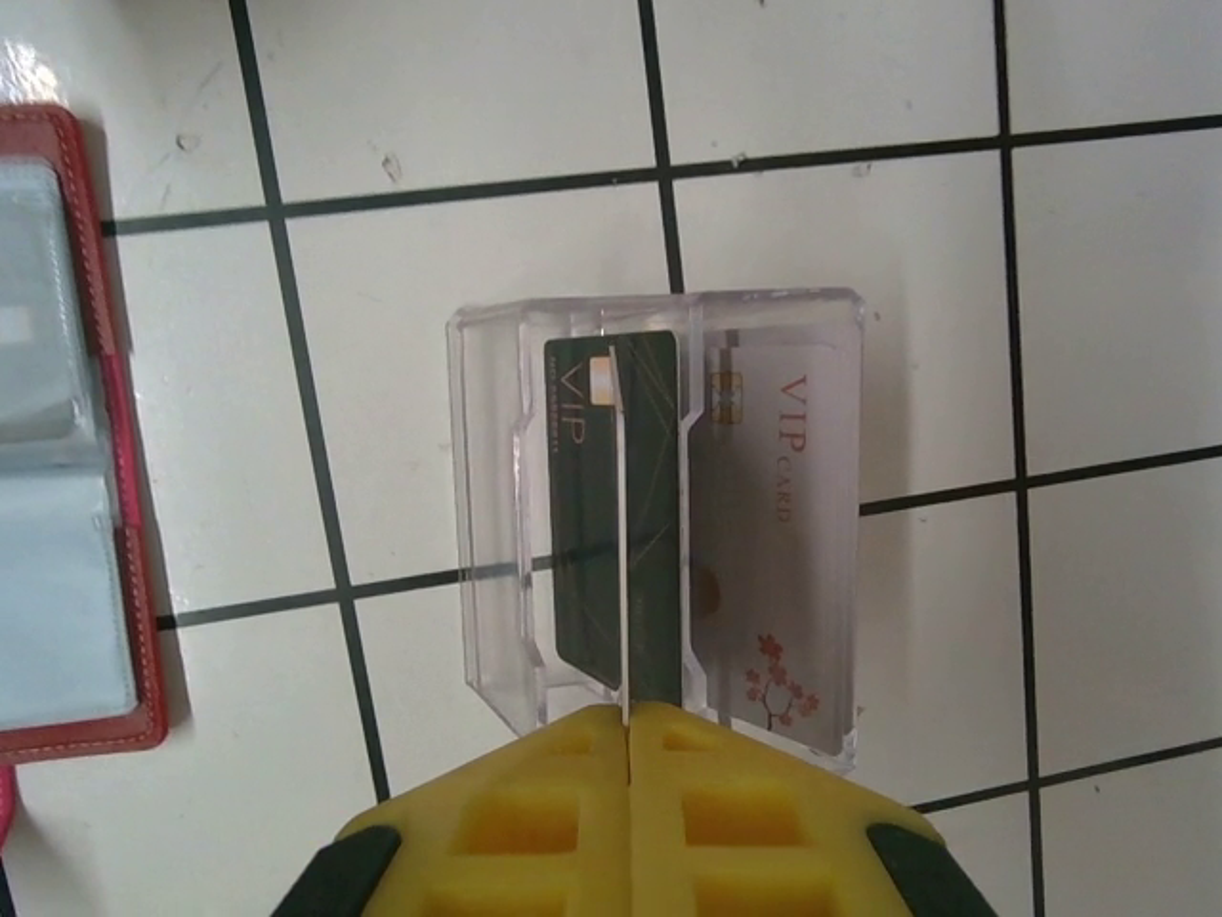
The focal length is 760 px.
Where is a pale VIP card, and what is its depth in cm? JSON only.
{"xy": [774, 440], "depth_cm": 15.8}
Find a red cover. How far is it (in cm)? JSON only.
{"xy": [35, 132], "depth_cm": 17.5}
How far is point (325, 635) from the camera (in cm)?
20.3
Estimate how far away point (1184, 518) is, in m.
0.24
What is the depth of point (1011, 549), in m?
0.23
